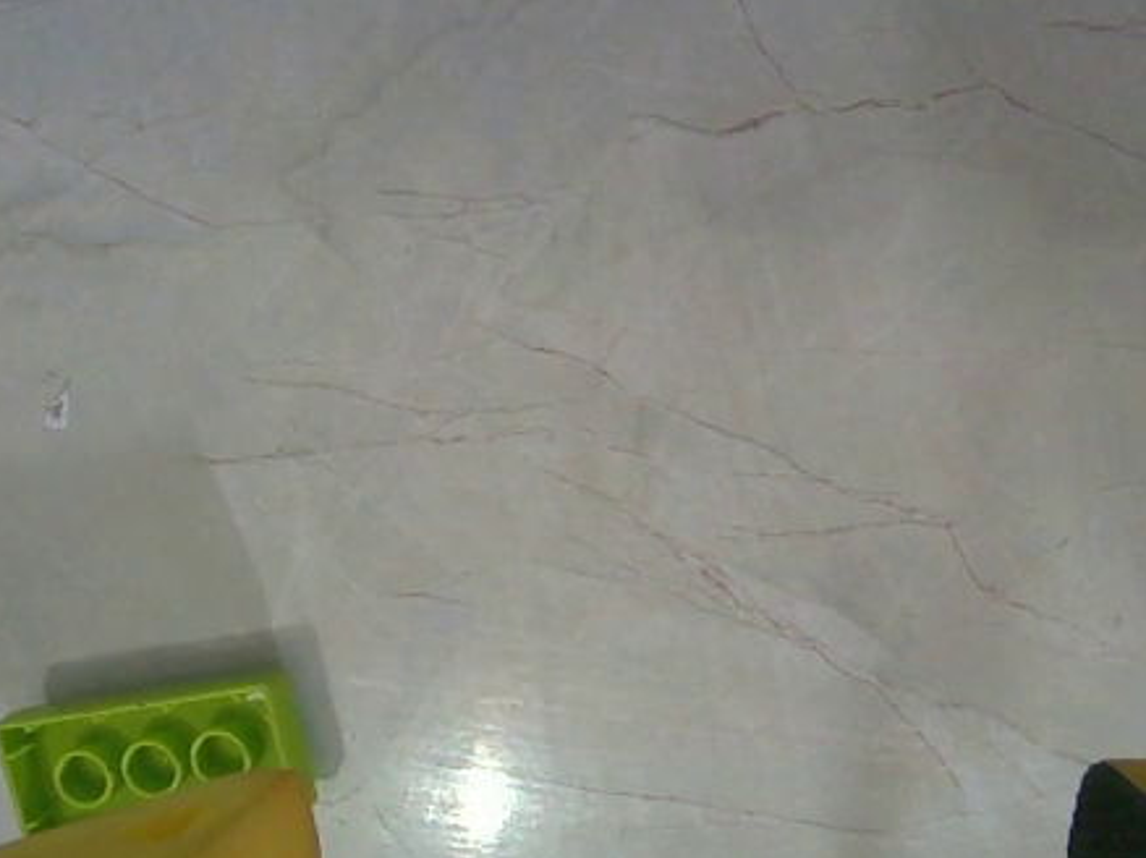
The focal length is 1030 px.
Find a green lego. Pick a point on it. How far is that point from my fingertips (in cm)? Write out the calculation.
Where the fingertips would meet: at (695, 822), depth ~ 9.3 cm
Green lego: at (95, 757), depth ~ 21.8 cm
Ahead = object depth - fingertip depth = 21.8 - 9.3 = 12.5 cm
Right of the fingertips ~ -12.6 cm
Down from the fingertips ~ 3.4 cm
Total distance = sqrt(ahead**2 + right**2 + down**2) = sqrt(12.5**2 + (-12.6)**2 + 3.4**2) = 18.1 cm
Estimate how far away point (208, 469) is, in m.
0.221
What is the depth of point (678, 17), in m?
0.199
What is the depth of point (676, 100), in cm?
20.2
